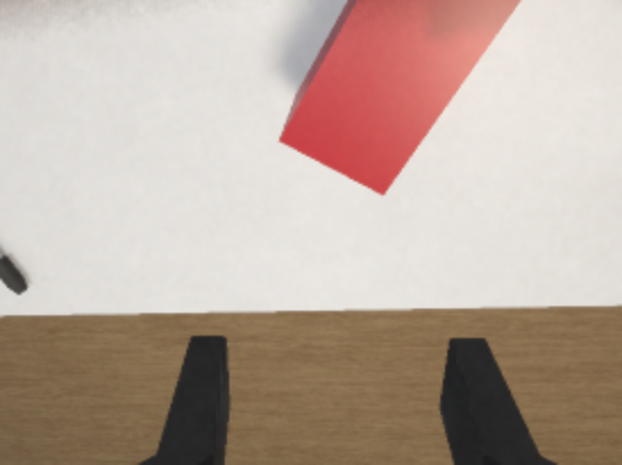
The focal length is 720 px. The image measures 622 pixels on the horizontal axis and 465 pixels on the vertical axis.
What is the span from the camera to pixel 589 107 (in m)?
0.326

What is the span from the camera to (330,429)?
144.6 centimetres

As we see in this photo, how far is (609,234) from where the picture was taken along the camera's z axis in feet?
1.185

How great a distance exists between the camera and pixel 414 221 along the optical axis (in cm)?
37.1

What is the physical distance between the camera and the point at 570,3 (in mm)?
302

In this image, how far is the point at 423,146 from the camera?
347 mm

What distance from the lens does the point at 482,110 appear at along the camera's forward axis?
33.3 centimetres

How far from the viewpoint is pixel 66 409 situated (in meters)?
1.523
